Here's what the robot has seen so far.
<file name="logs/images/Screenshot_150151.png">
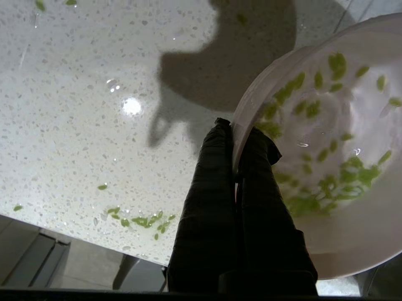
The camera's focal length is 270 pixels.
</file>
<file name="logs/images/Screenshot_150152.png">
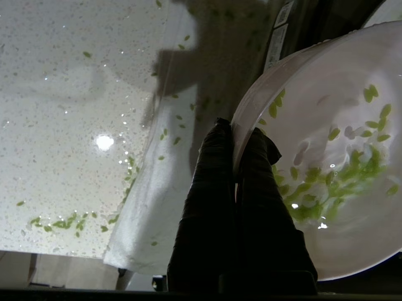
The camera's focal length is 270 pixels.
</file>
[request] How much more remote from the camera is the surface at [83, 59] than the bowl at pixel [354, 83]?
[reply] about 17.4 centimeters
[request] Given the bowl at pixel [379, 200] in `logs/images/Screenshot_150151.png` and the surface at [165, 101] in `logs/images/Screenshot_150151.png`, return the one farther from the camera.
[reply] the surface at [165, 101] in `logs/images/Screenshot_150151.png`
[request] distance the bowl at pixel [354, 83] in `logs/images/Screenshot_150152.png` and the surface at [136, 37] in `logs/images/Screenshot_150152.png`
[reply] about 26.0 centimeters
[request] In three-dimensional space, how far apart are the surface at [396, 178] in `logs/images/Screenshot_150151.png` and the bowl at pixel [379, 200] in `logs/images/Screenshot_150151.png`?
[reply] about 1.6 centimeters
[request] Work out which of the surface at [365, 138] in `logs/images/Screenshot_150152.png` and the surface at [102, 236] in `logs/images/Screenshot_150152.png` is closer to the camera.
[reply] the surface at [365, 138] in `logs/images/Screenshot_150152.png`
